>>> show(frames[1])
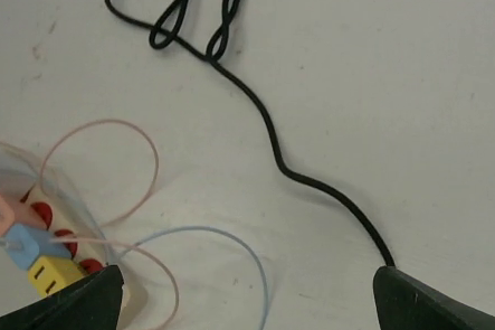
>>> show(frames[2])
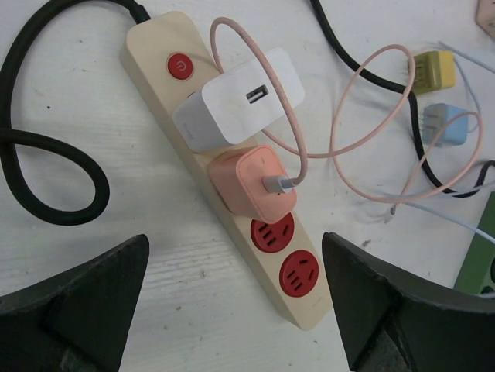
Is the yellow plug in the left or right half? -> right
